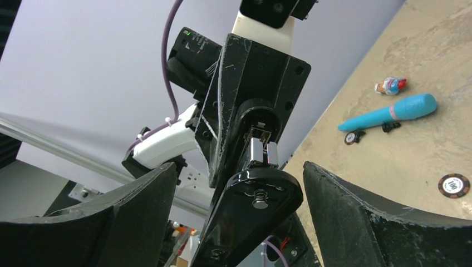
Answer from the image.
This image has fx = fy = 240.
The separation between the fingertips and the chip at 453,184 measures 40.0 cm.
